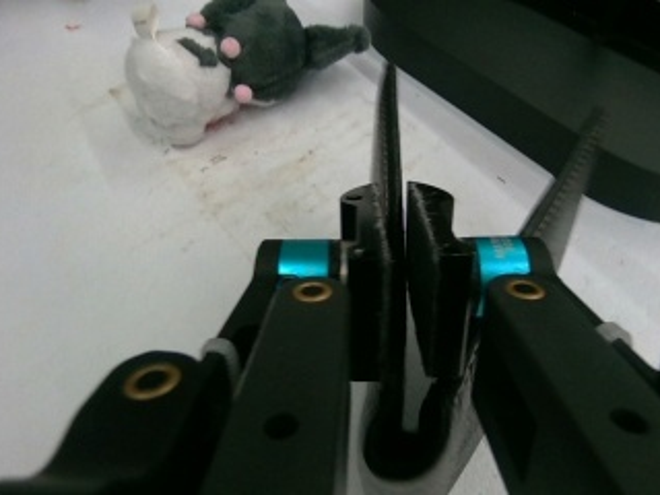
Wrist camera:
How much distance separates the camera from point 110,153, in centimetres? Roughly 25.2 cm
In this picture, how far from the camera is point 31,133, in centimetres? Roughly 26.5 cm
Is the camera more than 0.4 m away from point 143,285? No
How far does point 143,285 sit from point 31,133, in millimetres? Roughly 136 mm
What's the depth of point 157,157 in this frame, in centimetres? Roughly 24.9 cm
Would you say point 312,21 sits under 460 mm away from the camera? Yes
